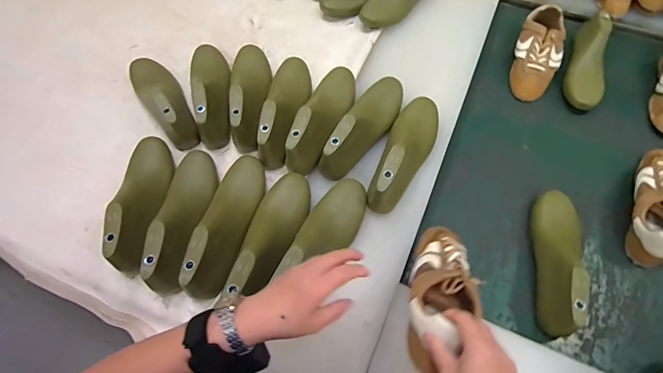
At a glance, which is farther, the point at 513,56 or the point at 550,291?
the point at 513,56

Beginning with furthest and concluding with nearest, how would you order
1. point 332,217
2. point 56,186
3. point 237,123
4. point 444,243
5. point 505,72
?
point 505,72 > point 56,186 > point 237,123 > point 332,217 > point 444,243

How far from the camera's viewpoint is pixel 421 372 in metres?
0.44

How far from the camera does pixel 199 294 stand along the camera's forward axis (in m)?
0.53

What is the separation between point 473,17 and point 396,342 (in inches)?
30.06

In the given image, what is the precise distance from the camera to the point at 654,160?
2.247 feet

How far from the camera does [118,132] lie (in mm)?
767

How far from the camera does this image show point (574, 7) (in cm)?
91.0

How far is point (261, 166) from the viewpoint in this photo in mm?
680

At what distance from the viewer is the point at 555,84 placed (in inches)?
32.20

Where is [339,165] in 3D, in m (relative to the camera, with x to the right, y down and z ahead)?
(0.015, -0.039, 0.662)

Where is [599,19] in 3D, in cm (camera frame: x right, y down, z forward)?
(61.2, -38.2, 80.7)

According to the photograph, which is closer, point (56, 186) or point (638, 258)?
point (638, 258)

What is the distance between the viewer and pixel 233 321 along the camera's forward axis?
0.36m

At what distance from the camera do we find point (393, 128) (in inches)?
27.26

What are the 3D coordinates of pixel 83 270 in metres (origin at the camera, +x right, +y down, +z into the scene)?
(-0.422, 0.143, 0.601)

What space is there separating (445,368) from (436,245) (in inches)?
7.71

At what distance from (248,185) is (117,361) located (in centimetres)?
34.6

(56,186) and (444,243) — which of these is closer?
(444,243)

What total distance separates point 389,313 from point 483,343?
0.725 ft

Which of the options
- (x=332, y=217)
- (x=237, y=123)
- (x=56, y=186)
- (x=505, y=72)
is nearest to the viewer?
(x=332, y=217)

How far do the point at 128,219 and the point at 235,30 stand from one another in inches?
20.65

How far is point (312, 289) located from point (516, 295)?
16.99 inches
